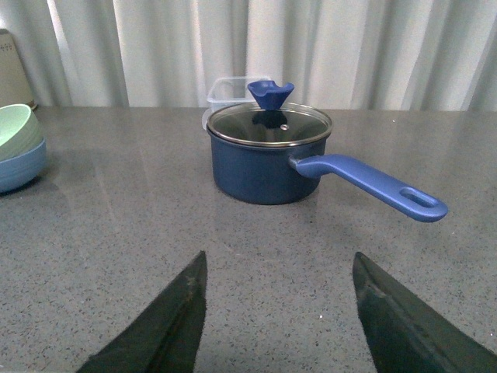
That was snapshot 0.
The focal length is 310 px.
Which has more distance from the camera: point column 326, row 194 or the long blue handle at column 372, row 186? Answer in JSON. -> {"result": "point column 326, row 194"}
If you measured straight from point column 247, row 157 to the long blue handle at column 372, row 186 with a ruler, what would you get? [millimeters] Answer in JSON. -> {"result_mm": 158}
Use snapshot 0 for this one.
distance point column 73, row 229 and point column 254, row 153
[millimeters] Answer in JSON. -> {"result_mm": 233}
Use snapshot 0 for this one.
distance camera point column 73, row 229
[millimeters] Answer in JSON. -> {"result_mm": 364}
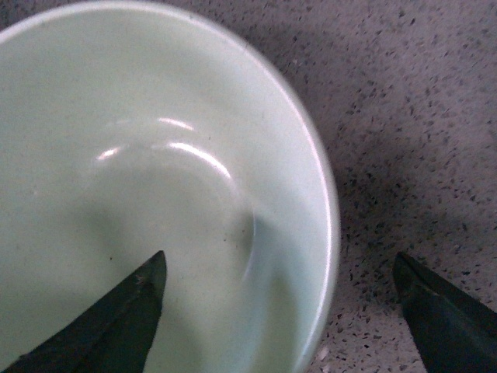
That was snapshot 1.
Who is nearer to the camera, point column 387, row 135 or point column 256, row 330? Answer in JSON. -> {"result": "point column 256, row 330"}
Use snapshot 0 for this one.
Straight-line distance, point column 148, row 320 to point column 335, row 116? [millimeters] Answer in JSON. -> {"result_mm": 730}
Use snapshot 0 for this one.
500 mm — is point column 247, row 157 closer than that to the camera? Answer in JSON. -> {"result": true}
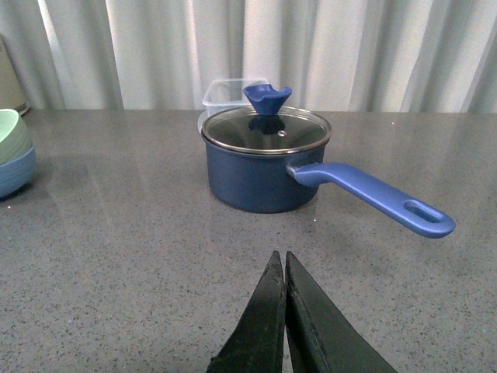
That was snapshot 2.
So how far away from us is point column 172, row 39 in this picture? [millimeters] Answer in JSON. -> {"result_mm": 721}
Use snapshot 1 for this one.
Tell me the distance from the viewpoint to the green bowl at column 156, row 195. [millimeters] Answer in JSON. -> {"result_mm": 139}
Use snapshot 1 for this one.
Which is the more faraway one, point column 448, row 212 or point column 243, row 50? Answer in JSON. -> {"result": "point column 448, row 212"}
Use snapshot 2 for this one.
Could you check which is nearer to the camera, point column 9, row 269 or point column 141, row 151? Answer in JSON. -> {"result": "point column 9, row 269"}
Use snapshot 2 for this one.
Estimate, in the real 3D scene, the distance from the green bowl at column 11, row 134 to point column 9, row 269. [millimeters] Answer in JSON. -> {"result_mm": 184}
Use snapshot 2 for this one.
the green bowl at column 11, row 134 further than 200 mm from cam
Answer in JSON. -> {"result": true}
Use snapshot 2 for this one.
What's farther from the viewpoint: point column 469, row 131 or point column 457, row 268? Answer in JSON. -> {"result": "point column 469, row 131"}
